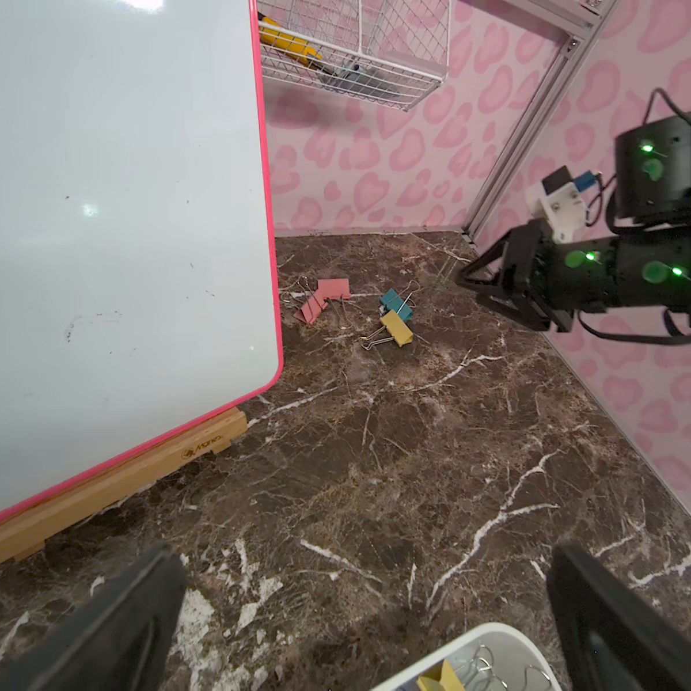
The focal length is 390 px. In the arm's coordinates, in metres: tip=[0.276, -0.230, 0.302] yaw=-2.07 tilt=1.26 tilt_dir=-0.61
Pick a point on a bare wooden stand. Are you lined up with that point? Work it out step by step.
Bare wooden stand: pixel (15, 538)
Where the gripper would land if lowered vertically: (245, 686)
Error right in the image ≈ -0.170 m
Error up in the image ≈ 0.062 m
Image right, in the arm's axes = (cos(yaw), sin(yaw)) = (cos(-2.07), sin(-2.07)) = (-0.479, -0.878)
Image up, in the arm's axes = (-sin(yaw), cos(yaw)) = (0.878, -0.479)
Move = error right * image right + error up * image up = -0.170 * (-0.479, -0.878) + 0.062 * (0.878, -0.479) = (0.136, 0.120) m
Goal = tip + move = (0.276, -0.230) + (0.136, 0.120) = (0.412, -0.110) m
Length of the move = sqrt(0.136^2 + 0.120^2) = 0.181 m
Lined up (within 0.02 m)? 0.181 >= 0.02, so no
